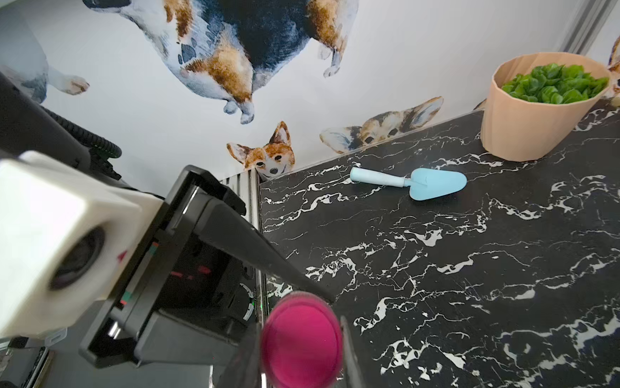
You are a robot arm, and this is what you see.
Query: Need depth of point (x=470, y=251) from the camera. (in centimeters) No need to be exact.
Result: 36 centimeters
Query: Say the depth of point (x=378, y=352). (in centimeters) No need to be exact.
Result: 32 centimeters
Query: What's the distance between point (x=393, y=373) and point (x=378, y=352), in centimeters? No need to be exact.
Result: 3 centimeters
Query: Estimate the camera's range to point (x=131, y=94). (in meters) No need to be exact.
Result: 0.42 meters
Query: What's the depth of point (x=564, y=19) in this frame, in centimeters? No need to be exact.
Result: 47 centimeters
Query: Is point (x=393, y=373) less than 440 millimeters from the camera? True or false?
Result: True
